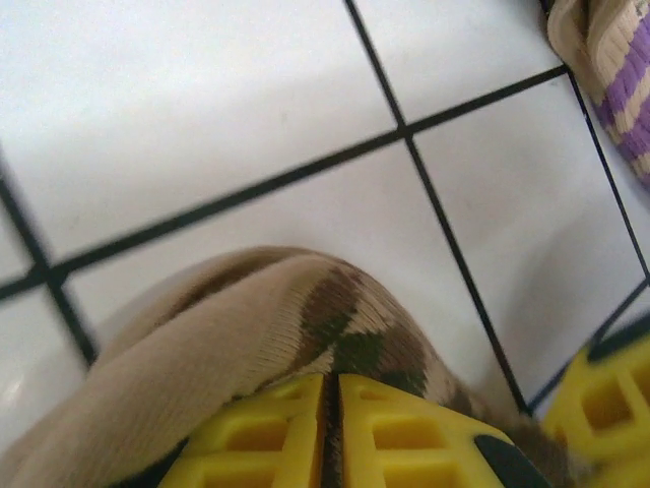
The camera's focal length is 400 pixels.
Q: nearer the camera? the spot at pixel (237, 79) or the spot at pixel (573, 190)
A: the spot at pixel (237, 79)
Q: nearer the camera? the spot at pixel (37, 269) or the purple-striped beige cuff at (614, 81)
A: the spot at pixel (37, 269)
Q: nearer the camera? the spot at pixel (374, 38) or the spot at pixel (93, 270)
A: the spot at pixel (93, 270)
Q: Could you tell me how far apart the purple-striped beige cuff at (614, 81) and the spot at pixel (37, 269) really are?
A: 20.6 cm
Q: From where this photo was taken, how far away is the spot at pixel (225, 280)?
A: 9.1 cm
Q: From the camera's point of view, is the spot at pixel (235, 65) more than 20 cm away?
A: no
